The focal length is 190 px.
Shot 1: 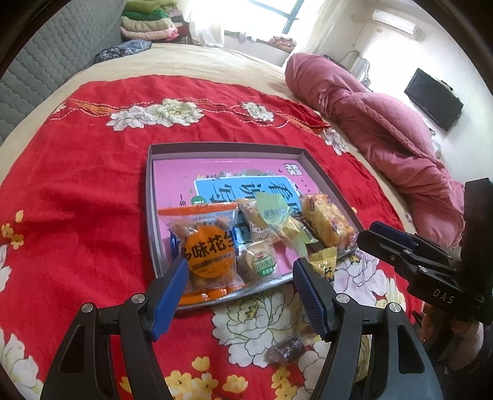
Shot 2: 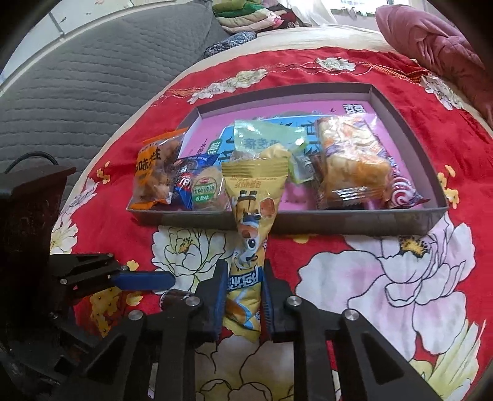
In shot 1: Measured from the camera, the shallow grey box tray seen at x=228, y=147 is 30.5 centimetres away.
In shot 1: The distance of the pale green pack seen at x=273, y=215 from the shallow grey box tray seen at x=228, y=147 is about 14.3 centimetres.
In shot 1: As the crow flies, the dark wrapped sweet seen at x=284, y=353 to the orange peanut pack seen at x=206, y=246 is 13.0 centimetres.
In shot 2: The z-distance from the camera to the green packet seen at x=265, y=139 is 17.9 centimetres.
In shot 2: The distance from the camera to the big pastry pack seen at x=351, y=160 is 10.0 centimetres.
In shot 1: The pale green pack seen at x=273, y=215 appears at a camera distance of 24.1 centimetres.
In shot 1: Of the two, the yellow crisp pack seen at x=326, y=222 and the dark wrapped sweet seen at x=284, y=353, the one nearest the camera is the dark wrapped sweet.
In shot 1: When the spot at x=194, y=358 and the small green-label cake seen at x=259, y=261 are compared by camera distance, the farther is the small green-label cake seen at x=259, y=261.
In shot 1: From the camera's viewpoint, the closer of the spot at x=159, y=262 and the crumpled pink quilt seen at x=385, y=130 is the spot at x=159, y=262.
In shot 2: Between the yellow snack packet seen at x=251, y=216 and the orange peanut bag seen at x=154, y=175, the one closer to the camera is the yellow snack packet.
